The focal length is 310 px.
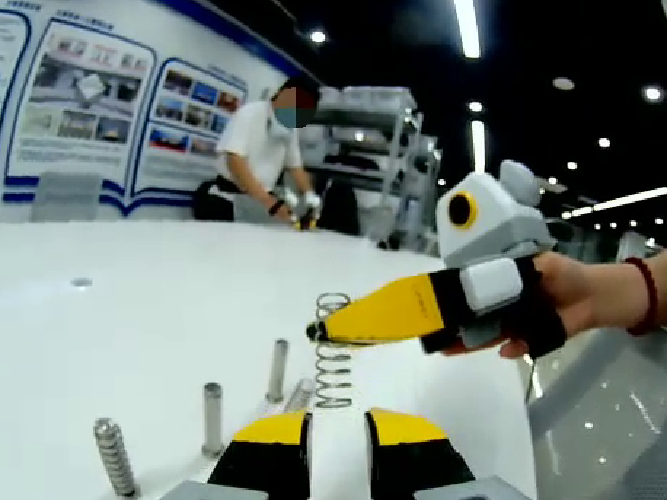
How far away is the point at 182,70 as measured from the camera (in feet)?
6.352

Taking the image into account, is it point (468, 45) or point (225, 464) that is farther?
point (468, 45)

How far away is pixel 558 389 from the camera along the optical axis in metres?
0.257

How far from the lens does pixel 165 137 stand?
2.038m

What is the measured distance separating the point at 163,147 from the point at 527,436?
257.5 cm

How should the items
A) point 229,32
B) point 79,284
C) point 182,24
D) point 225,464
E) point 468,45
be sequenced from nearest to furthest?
point 225,464 → point 79,284 → point 182,24 → point 468,45 → point 229,32

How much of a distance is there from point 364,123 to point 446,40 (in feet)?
4.213

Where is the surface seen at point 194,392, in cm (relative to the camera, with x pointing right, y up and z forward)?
(-11.9, -12.0, 22.3)

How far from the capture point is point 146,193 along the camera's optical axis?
2.039 m

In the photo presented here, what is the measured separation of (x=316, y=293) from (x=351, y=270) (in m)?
0.307

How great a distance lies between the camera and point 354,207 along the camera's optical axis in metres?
2.476

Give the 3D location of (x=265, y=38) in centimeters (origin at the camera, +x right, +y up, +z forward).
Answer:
(-67.3, 213.6, 253.2)

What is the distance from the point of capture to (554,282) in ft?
0.558

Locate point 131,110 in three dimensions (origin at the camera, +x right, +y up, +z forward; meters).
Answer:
(-1.429, 1.018, 1.695)

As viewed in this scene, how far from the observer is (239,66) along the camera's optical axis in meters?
2.411

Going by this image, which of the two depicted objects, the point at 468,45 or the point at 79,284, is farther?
the point at 468,45

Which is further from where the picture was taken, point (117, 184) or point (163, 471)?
point (117, 184)

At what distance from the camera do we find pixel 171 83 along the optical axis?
1898 millimetres

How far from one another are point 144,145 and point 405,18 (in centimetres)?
255.1

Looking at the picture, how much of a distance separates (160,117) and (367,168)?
5.624 feet

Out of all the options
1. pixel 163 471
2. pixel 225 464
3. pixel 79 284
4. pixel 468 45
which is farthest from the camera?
pixel 468 45

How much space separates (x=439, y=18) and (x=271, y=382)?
310.4 cm

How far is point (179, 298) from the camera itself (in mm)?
412
